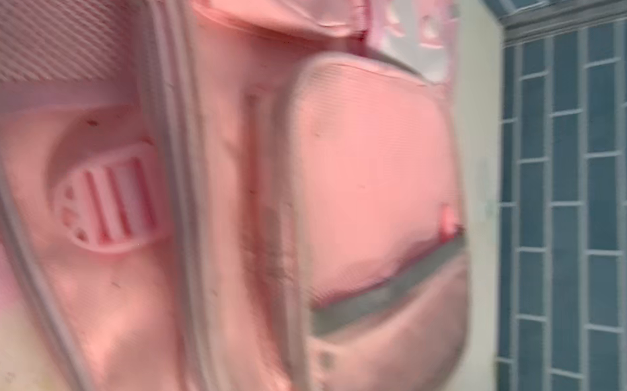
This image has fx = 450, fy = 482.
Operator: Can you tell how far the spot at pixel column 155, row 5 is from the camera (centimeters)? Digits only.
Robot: 14.8
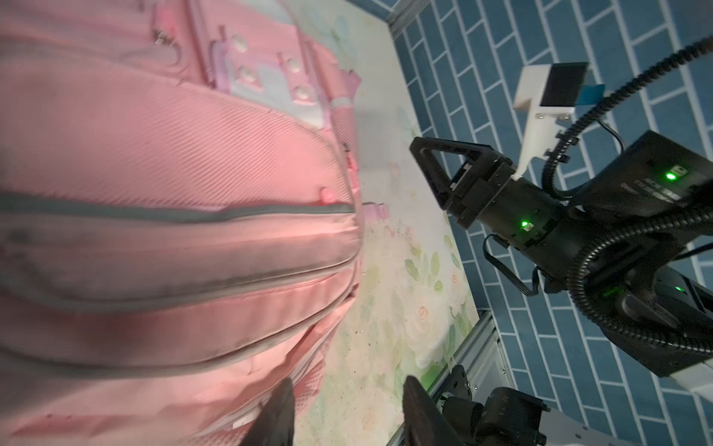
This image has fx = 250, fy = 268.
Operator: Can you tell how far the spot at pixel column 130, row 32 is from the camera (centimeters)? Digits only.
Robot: 16.5
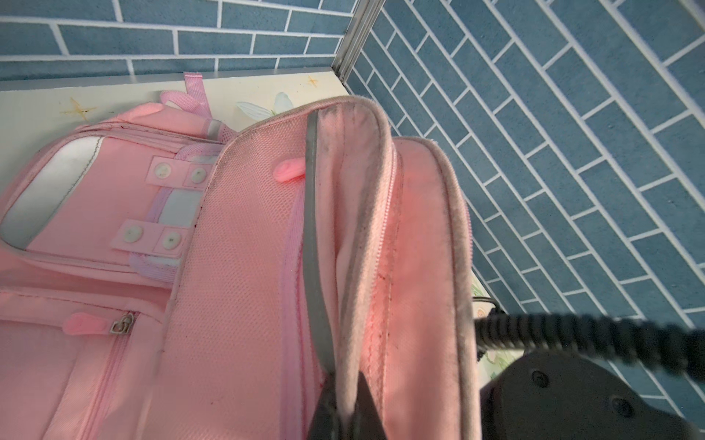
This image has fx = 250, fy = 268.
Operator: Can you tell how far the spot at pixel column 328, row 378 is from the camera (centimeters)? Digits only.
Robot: 8.6
